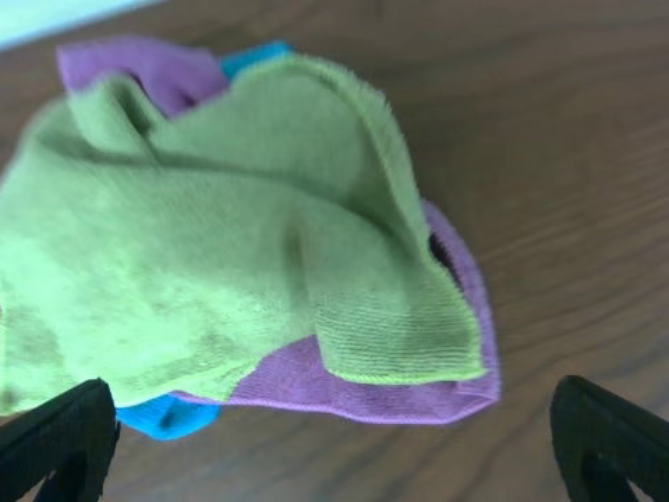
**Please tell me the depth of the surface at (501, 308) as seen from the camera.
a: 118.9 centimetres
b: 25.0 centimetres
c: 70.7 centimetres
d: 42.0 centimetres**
b

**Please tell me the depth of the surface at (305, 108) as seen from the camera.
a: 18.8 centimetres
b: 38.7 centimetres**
a

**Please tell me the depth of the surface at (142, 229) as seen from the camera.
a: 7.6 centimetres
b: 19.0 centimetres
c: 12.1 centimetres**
b

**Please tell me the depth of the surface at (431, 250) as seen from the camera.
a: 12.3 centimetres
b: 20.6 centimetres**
b

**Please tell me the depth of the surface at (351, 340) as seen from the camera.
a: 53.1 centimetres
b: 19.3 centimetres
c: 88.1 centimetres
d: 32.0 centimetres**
b

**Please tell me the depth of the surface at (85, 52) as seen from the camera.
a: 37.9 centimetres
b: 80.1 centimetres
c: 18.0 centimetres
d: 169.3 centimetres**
c

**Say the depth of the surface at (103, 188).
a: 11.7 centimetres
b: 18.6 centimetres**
b

